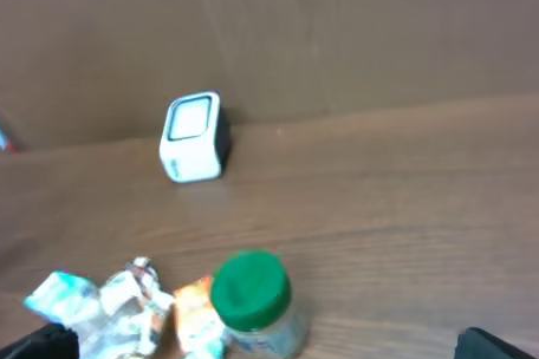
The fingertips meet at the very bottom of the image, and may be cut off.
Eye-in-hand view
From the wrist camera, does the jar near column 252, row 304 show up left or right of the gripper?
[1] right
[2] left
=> [2]
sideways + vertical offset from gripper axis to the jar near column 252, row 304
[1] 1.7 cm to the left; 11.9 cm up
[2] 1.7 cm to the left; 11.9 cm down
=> [2]
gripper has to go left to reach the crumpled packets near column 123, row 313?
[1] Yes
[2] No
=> [1]
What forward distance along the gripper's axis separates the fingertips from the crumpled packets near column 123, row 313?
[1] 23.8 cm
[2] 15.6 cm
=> [1]
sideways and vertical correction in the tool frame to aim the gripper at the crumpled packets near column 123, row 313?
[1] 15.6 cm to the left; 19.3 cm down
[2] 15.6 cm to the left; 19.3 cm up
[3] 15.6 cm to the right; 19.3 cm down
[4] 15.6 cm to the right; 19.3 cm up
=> [1]
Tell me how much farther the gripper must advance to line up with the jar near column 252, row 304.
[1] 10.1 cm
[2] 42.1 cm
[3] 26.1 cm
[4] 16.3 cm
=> [4]
